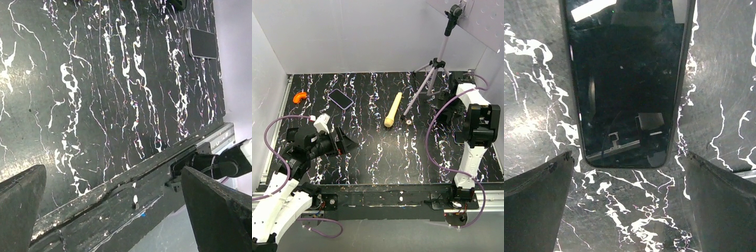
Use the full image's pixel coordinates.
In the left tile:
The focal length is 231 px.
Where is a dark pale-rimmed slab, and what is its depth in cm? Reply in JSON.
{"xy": [203, 43], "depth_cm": 63.5}
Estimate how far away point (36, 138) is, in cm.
31.2
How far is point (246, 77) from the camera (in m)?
0.692
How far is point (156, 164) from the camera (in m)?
0.500
